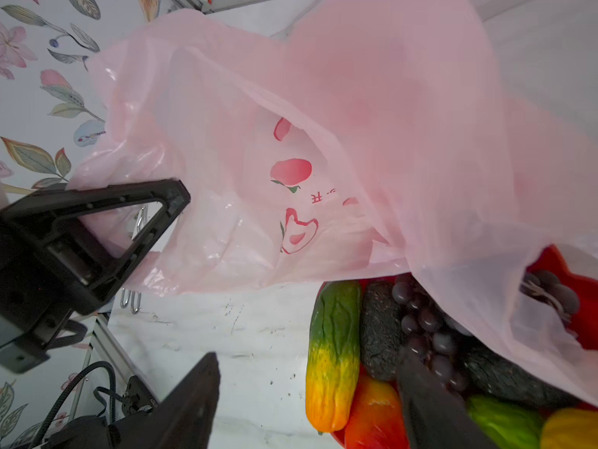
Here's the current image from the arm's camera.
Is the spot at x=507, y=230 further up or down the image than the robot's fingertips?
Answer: Up
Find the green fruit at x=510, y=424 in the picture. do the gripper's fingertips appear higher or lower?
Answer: Higher
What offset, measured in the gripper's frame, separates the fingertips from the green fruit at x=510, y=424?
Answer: 13.9 centimeters to the right; 11.0 centimeters down; 4.0 centimeters forward
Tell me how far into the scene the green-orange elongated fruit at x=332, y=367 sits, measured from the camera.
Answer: About 22.4 centimeters
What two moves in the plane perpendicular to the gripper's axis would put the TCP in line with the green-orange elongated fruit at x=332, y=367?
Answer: 2.1 centimeters to the right; 11.7 centimeters down
